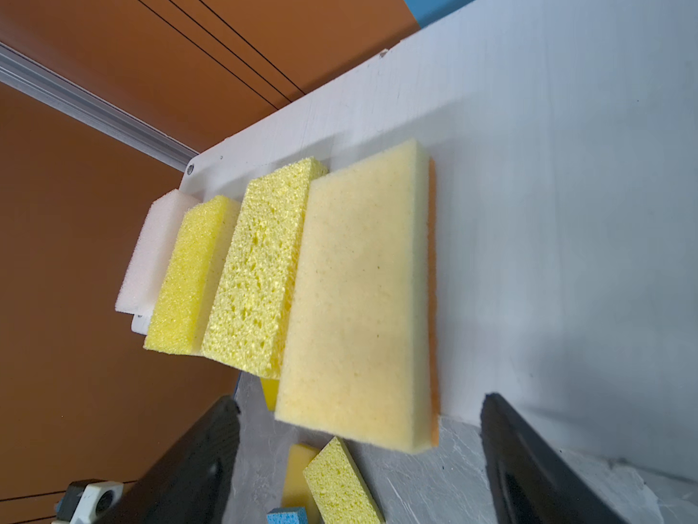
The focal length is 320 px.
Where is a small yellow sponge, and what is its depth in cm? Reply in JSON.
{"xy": [345, 502], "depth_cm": 46.8}
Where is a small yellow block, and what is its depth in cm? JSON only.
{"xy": [297, 494], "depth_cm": 52.4}
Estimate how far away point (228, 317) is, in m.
0.205
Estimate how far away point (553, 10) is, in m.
0.147
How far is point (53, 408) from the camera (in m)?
0.574
